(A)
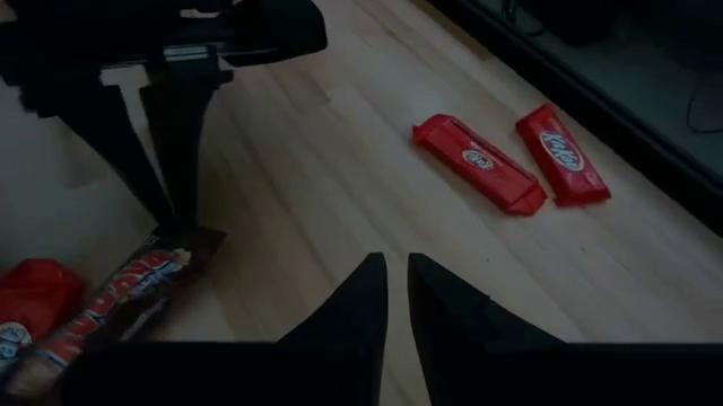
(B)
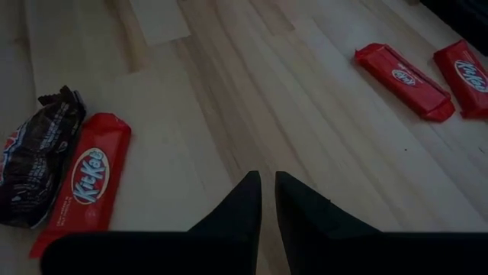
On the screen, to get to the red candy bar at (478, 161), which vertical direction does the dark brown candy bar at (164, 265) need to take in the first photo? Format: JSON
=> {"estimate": "up"}
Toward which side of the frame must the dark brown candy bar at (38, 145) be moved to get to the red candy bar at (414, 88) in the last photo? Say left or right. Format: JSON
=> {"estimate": "right"}
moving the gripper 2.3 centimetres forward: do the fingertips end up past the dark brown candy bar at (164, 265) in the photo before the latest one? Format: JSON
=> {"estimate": false}
